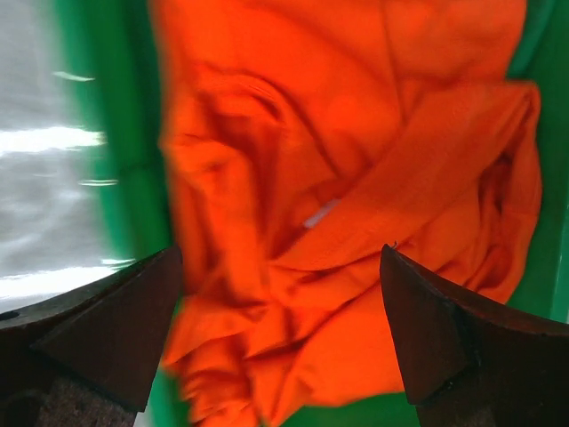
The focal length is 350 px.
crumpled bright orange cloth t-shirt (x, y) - (338, 178)
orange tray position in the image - No orange tray in view.
